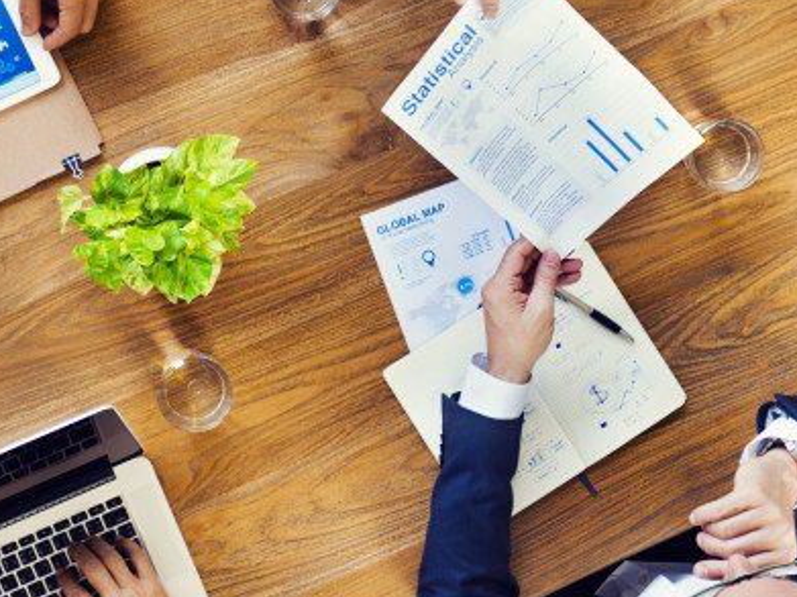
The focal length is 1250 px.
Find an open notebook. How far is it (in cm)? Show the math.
Location: (559, 388)
Edge pixels: (398, 400), (673, 375)
Size in the image = sqrt((673 - 398)^2 + (400 - 375)^2) = 276 px
True size: about 31.3 cm
Distance from the camera = focal length * true size / size in the image = 1250 * 31.3 / 276 = 141.8 cm
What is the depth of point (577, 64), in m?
1.42
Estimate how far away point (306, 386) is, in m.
1.41
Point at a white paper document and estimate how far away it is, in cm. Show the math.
Location: (541, 113)
Edge pixels: (435, 43), (647, 186)
Size in the image = sqrt((647 - 435)^2 + (186 - 43)^2) = 256 px
True size: about 28.7 cm
Distance from the camera = focal length * true size / size in the image = 1250 * 28.7 / 256 = 140.1 cm
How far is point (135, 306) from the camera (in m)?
1.41
